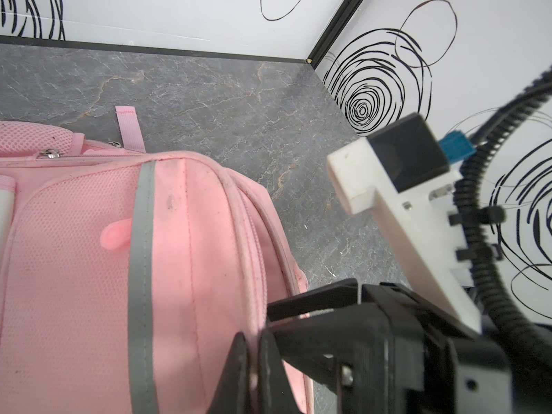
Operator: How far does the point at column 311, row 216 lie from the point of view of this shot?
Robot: Approximately 434 mm
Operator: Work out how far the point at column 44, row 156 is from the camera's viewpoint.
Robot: Approximately 185 mm
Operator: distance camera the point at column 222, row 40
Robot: Approximately 513 mm
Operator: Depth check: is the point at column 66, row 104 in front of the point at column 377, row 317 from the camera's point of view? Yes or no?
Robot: No
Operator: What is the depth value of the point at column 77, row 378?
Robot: Approximately 107 mm
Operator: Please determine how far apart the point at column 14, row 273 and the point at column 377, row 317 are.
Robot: Approximately 193 mm
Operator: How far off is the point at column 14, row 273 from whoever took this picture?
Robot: Approximately 120 mm
